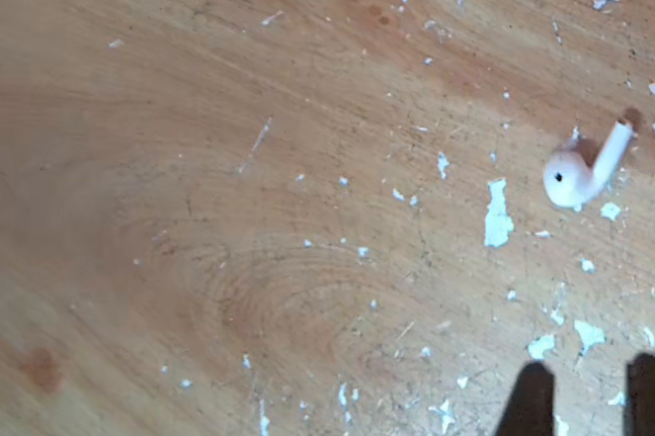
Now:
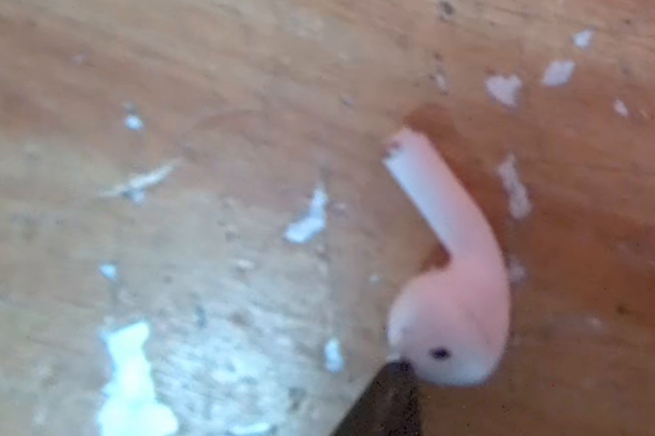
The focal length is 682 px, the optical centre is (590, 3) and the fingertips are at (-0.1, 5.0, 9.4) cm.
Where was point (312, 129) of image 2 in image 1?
[573, 102]
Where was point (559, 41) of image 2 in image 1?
out of view
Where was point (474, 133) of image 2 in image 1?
[642, 108]
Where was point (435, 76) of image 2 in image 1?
[627, 81]
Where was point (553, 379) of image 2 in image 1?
out of view
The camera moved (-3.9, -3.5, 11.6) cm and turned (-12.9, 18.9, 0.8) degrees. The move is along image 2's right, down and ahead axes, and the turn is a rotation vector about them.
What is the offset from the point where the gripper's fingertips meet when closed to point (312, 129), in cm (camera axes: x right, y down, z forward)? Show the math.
Same point in image 1: (573, 102)
Lens distortion: small
Corrected for the turn = (573, 102) rotated by (12.9, -18.9, -0.8) degrees = (338, -50)
Disparity in y = -50 − 129 = -179 px
Pixels from centre = -50 − 3 = -53 px
Depth = (focal length × move down − pixels from centre × move ahead) / disparity = (682 × (-3.5) − (-53) × 11.6) / (-179) = (-2387 − (-614.8)) / (-179) = -1772.2 / (-179) = 9.9 cm
Right of the camera = (x − centre x) × depth / focal length = (312 − 590) × 9.9 / 682 = -4.0 cm
Down from the camera = (y − centre y) × depth / focal length = (129 − 3) × 9.9 / 682 = 1.8 cm
From the fingertips = (right, down, depth) − fingertips = (-4.0, 1.8, 9.9) − (-0.1, 5.0, 9.4) = (-3.9, -3.2, 0.5) cm
Between the fingers? no
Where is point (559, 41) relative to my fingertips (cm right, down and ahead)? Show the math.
Same point in image 1: out of view, so can't triangulate
Depth ≈ 10.2 cm
Right of the camera = (x − centre x) × depth / focal length = (559 − 590) × 10.2 / 682 = -0.5 cm
Down from the camera = (y − centre y) × depth / focal length = (41 − 3) × 10.2 / 682 = 0.6 cm
From the fingertips = (right, down, depth) − fingertips = (-0.5, 0.6, 10.2) − (-0.1, 5.0, 9.4) = (-0.4, -4.4, 0.8) cm
Between the fingers? no
